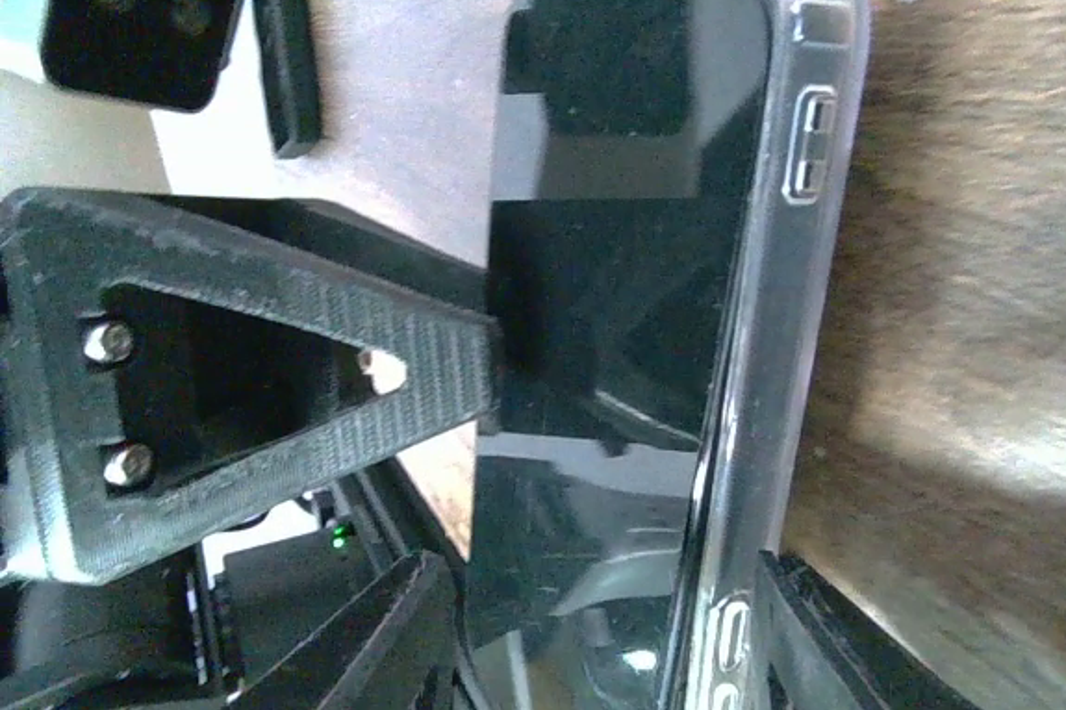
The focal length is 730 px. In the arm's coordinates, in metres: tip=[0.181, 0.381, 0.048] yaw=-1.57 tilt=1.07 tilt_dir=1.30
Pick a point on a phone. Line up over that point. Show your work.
Phone: at (686, 71)
Spot straight below the gripper: (647, 582)
Error right in the picture ≈ 0.001 m
Error up in the picture ≈ 0.066 m
Picture right, in the arm's axes = (cos(yaw), sin(yaw)) = (cos(-1.57), sin(-1.57)) = (0.001, -1.000)
Picture up, in the arm's axes = (-sin(yaw), cos(yaw)) = (1.000, 0.001)
Move = error right × picture right + error up × picture up = 0.001 × (0.001, -1.000) + 0.066 × (1.000, 0.001) = (0.066, -0.001) m
New position = tip + move = (0.181, 0.381) + (0.066, -0.001) = (0.247, 0.380) m
Distance to move = √(0.066² + (-0.001)²) = 0.066 m
Lined up already (within 0.02 m)? 0.066 ≥ 0.02, so no
